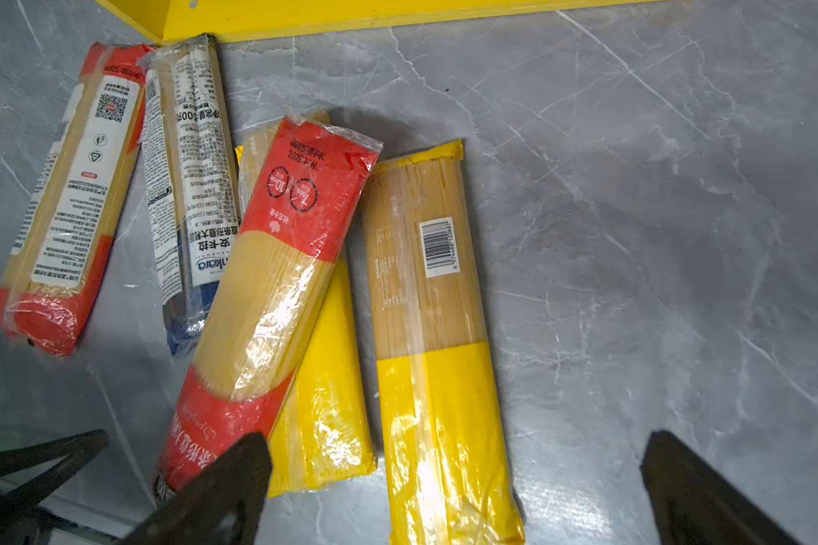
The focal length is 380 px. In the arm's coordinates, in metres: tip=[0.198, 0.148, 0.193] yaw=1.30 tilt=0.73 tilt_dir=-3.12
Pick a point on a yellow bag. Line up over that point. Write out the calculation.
Yellow bag: at (457, 524)
Spot straight below the gripper: (515, 370)
Gap right in the image ≈ -0.036 m
Gap up in the image ≈ -0.081 m
Image right, in the arm's axes = (cos(yaw), sin(yaw)) = (cos(1.30), sin(1.30)) = (0.267, 0.964)
Image up, in the arm's axes = (-sin(yaw), cos(yaw)) = (-0.964, 0.267)
Move = gap right × image right + gap up × image up = -0.036 × (0.267, 0.964) + (-0.081) × (-0.964, 0.267) = (0.068, -0.056) m
Target = tip + move = (0.198, 0.148) + (0.068, -0.056) = (0.266, 0.092) m
Distance to move = √(0.068² + (-0.056)²) = 0.088 m
Lined up before the move (within 0.02 m)? 0.088 ≥ 0.02, so no
